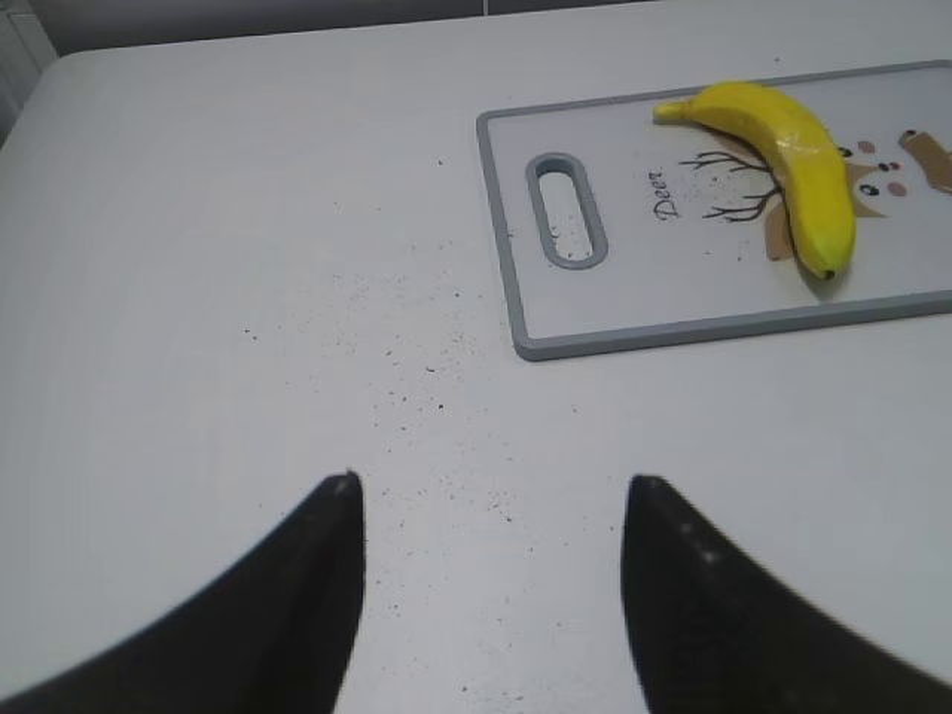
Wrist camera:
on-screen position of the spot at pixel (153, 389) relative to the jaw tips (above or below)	above
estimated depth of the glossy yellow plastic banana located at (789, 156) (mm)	453
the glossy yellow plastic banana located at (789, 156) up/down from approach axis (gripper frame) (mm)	up by 16
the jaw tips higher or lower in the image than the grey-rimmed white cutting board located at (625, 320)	lower
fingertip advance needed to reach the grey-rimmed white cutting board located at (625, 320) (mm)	290
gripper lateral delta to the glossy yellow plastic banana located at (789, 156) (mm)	right by 186
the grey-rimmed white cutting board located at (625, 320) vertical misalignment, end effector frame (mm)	down by 65
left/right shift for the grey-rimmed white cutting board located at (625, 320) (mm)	right by 78
